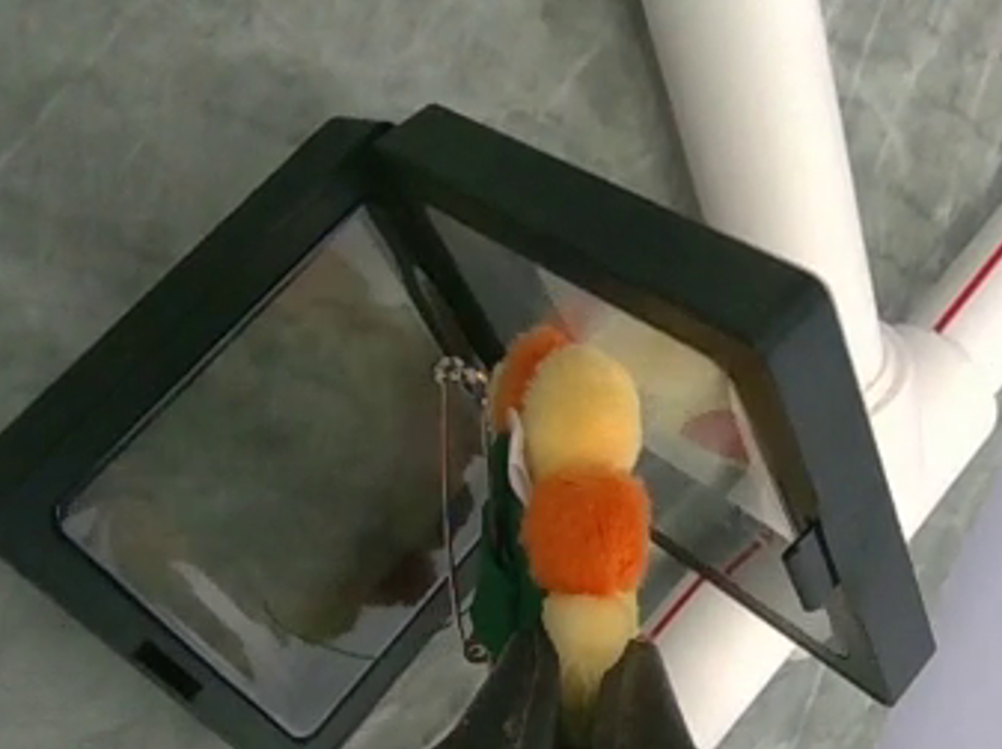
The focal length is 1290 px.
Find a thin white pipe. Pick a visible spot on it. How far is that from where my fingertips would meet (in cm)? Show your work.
Where the fingertips would meet: at (586, 662), depth ≈ 14.9 cm
Thin white pipe: at (721, 13), depth ≈ 18.2 cm
Forward = object depth − fingertip depth = 18.2 − 14.9 = 3.3 cm
Right of the fingertips ≈ 1.8 cm
Down from the fingertips ≈ -8.7 cm
Total distance = √(forward² + right² + down²) = √(3.3² + 1.8² + (-8.7)²) = 9.5 cm
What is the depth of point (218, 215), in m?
0.159
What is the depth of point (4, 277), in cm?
14.2
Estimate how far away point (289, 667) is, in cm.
18.9
